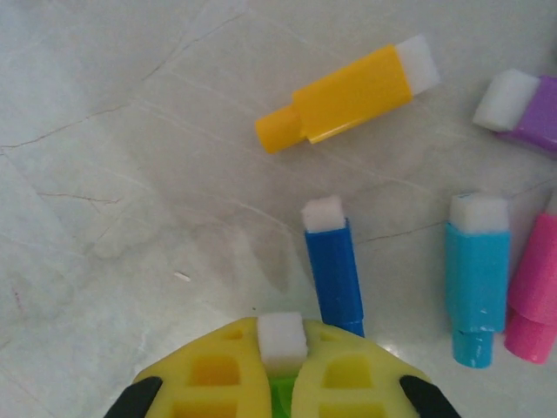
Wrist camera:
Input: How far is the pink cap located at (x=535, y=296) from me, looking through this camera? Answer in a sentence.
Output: I'd say 7.8 cm.
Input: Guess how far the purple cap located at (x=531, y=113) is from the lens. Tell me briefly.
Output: Somewhere near 7.0 cm.
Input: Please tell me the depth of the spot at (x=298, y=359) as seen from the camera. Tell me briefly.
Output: Around 6.9 cm.
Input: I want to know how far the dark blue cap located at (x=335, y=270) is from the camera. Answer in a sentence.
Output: It's 8.3 cm away.
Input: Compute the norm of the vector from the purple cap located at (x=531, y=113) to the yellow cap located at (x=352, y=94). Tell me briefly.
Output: Around 3.7 cm.
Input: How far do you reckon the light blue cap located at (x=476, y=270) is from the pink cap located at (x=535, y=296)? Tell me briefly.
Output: Somewhere around 1.6 cm.
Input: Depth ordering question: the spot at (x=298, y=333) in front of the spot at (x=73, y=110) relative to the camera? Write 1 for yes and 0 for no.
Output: 1
